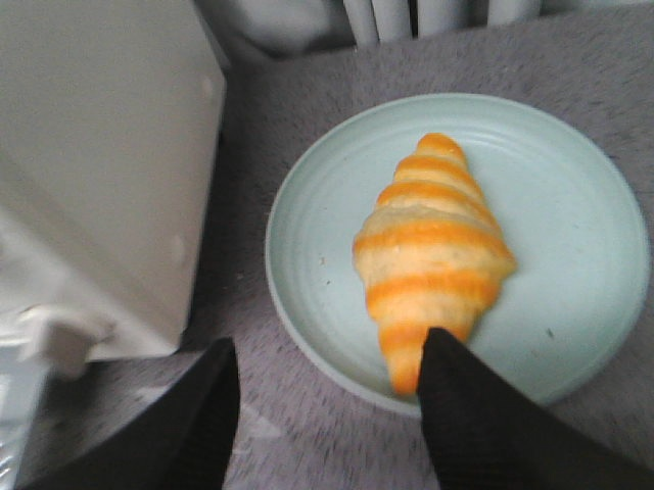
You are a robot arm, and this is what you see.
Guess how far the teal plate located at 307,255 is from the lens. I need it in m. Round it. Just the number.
0.30
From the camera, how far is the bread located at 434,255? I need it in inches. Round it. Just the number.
10
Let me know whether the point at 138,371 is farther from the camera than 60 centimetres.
no
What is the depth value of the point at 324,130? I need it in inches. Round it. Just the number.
15
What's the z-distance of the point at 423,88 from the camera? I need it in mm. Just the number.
375
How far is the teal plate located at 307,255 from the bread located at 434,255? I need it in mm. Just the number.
86
